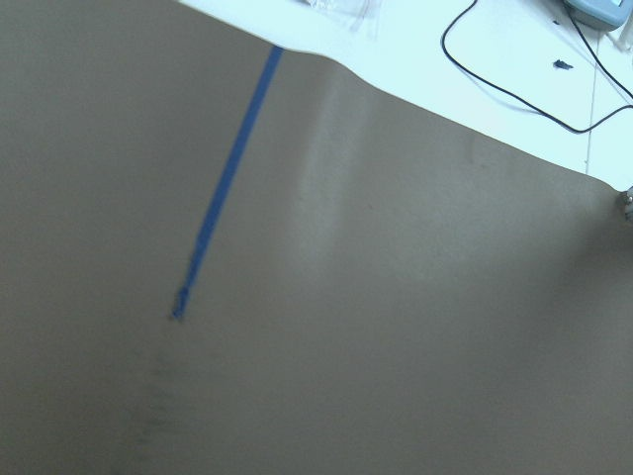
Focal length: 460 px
[request] Could you estimate how far point <573, 148> is from the camera, in meters? Leave out the unit.
[reply] 0.608
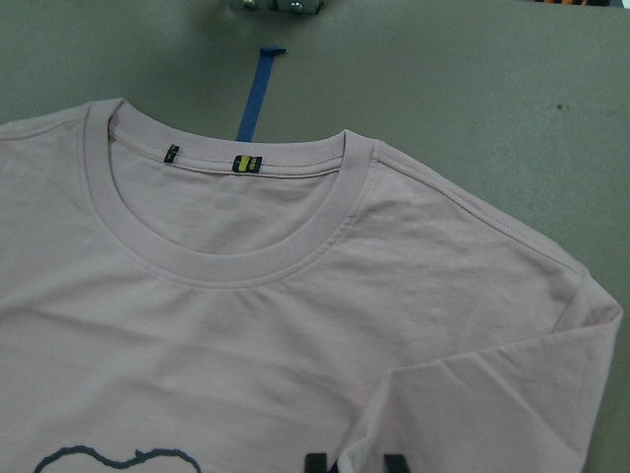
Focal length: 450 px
[request] Could you estimate how far point <616, 122> is from the camera, in meters? Leave out the unit.
[reply] 0.267
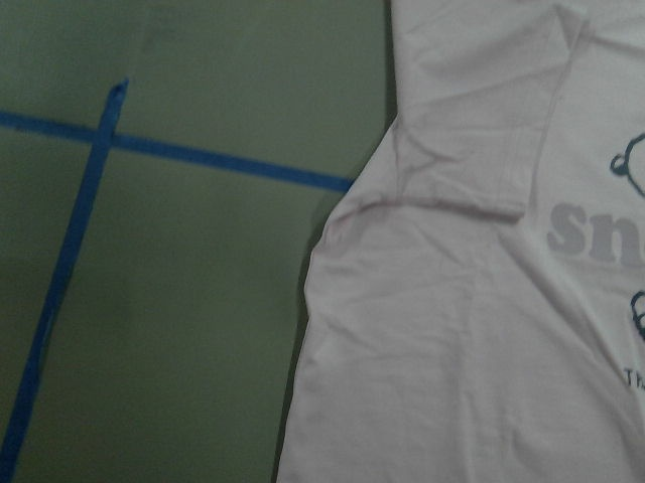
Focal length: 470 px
[request] Could you estimate how far point <430, 172> is from the camera, in meters? Leave out the unit.
[reply] 0.298
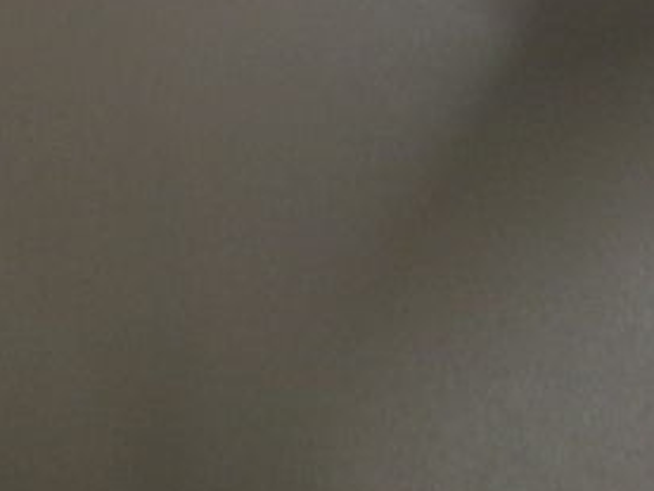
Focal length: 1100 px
[request] Could you estimate how far point <444, 458> is from the camera, in meters? Leave out the unit.
[reply] 0.240
